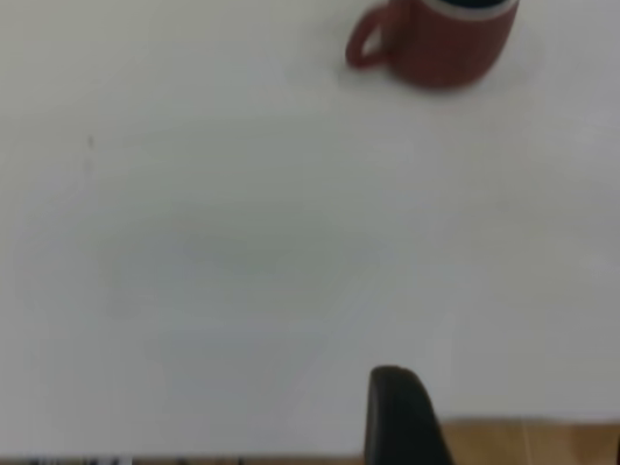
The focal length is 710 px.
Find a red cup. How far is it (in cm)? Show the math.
Location: (445, 25)
Edges: (356, 27), (512, 27)
Apparent size = 512 - 356 = 156 px
True size ~ 10.7 cm
Distance from the camera = focal length * true size / apparent size = 710 * 10.7 / 156 = 48.7 cm
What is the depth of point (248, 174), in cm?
51.8
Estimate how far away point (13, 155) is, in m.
0.524
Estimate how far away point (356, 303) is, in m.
0.481
